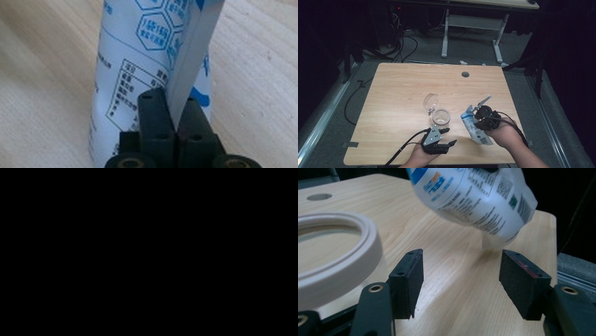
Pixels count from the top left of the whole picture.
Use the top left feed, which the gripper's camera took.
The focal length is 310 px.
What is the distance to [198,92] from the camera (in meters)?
0.14

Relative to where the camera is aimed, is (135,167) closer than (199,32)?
Yes

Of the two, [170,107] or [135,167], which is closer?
[135,167]

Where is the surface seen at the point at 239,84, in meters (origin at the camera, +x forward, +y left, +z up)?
(0.232, -0.066, 0.000)

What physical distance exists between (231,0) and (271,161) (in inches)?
4.83

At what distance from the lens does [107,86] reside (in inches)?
6.03

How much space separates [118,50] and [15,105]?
117 millimetres

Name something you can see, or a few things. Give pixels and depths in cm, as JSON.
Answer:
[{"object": "pouch", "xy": [151, 25], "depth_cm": 12.6}]

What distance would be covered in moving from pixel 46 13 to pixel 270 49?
16.4 centimetres

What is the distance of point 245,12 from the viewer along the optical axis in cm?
23.6

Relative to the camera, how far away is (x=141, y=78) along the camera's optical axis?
13.8 cm

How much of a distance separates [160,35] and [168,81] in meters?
0.02

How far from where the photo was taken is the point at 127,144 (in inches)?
3.65

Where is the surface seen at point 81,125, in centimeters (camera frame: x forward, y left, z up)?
(22.1, 4.8, -3.0)

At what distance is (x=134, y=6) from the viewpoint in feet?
0.41

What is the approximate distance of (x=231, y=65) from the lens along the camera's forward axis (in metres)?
0.23

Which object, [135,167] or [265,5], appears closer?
[135,167]

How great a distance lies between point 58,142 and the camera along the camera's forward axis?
21.9 centimetres
